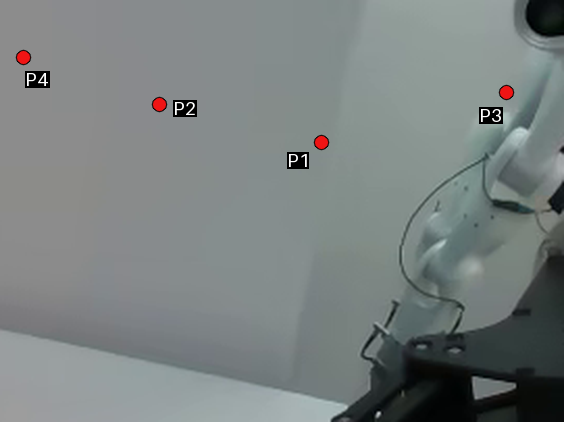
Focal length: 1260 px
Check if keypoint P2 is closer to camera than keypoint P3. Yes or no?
yes
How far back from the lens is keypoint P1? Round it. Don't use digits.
thirty-one inches
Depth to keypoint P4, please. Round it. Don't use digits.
thirty-one inches
